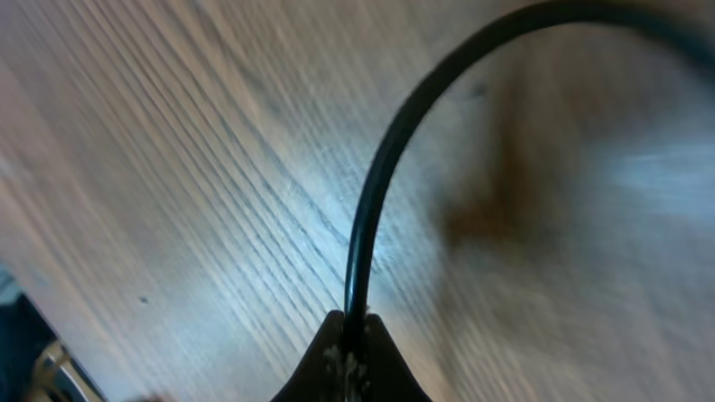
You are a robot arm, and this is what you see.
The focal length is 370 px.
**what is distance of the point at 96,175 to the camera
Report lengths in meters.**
Depth: 0.173 m.

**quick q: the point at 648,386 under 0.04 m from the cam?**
no

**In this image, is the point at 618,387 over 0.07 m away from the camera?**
yes

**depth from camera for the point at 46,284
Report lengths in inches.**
About 9.2 in from the camera.

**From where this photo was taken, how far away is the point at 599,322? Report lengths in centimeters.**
Looks like 10.3 cm.

